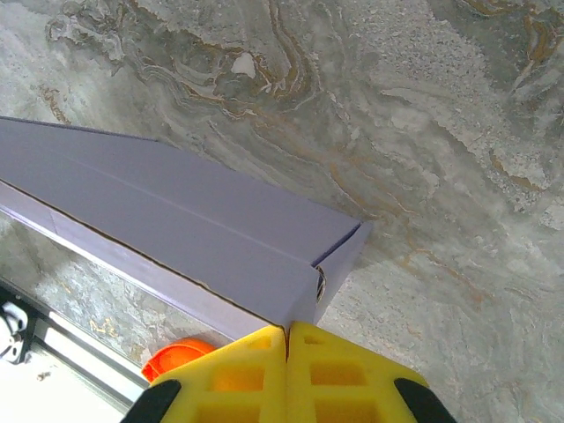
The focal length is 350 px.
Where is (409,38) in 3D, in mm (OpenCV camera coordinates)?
(85, -118, 231)

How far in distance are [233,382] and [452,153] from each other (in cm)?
21.1

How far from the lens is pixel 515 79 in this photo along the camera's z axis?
212mm

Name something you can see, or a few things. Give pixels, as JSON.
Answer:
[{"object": "paper box", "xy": [176, 211]}]

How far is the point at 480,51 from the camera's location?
21.8 cm

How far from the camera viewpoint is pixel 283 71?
0.859 feet

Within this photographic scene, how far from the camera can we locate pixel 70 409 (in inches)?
14.47

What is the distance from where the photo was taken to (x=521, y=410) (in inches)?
8.85

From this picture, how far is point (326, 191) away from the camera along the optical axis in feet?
0.844

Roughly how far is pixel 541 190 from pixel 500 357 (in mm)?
112

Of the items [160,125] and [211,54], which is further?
[160,125]

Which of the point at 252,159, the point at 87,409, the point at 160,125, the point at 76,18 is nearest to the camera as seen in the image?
the point at 252,159

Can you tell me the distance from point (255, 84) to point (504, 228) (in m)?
0.205

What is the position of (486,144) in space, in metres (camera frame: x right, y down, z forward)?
(0.131, -0.044, 0.220)

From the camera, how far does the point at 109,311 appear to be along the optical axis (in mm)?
339

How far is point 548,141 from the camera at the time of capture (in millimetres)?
209

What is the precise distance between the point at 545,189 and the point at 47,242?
1.449ft

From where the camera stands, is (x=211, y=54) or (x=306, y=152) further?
(x=211, y=54)
